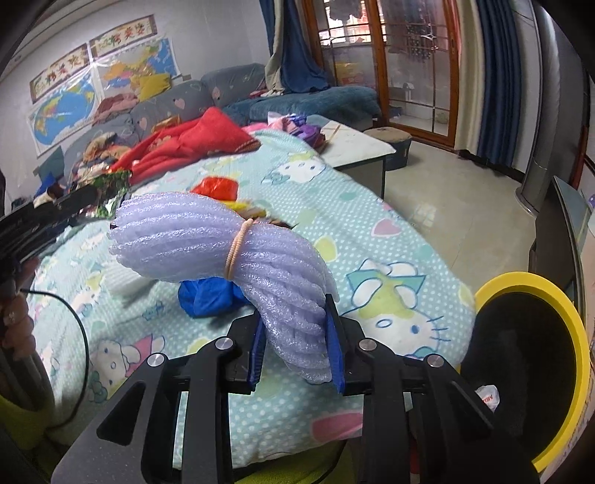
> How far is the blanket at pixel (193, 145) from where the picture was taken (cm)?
47.4 cm.
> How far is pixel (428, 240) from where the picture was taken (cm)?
92.6 cm.
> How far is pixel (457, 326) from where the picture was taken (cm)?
13.7 cm.
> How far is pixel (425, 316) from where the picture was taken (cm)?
14.6 cm.
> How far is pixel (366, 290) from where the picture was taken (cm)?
16.7 cm.
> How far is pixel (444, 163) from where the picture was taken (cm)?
142.4 cm.
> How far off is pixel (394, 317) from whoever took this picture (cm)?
14.5 cm.
